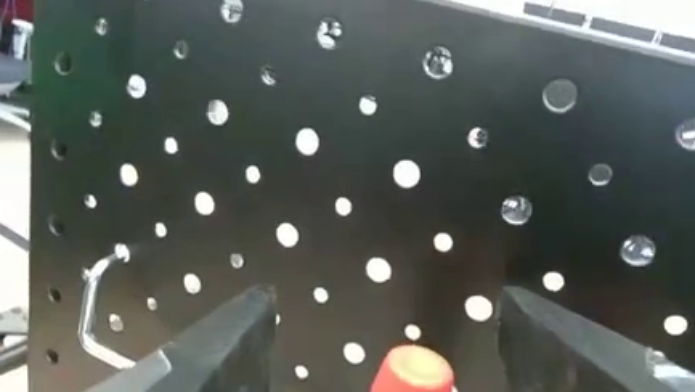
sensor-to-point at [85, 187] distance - 15cm
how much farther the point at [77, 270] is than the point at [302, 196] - 3cm
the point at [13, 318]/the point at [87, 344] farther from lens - the point at [13, 318]
